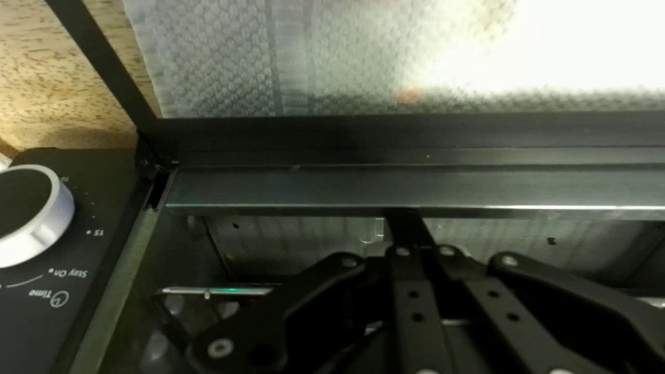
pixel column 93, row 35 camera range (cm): 12.7
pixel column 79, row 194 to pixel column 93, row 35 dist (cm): 7.7
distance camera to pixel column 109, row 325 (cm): 14.3
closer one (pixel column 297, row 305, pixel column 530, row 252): pixel column 297, row 305
